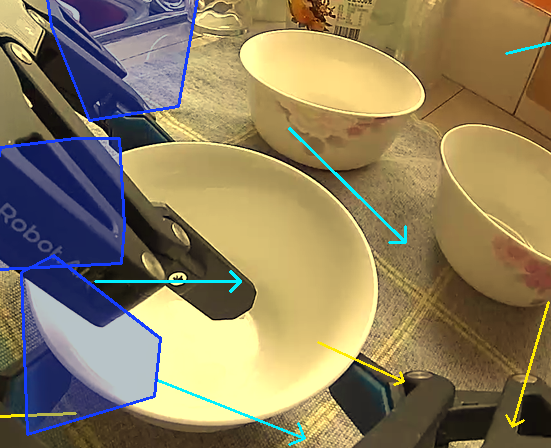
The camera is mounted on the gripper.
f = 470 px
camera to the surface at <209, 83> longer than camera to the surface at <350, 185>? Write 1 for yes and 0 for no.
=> 1
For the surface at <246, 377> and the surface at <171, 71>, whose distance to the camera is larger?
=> the surface at <171, 71>
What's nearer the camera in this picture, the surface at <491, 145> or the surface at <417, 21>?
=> the surface at <491, 145>
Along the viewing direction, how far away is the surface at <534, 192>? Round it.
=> about 26 cm
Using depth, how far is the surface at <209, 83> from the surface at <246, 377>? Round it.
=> about 25 cm
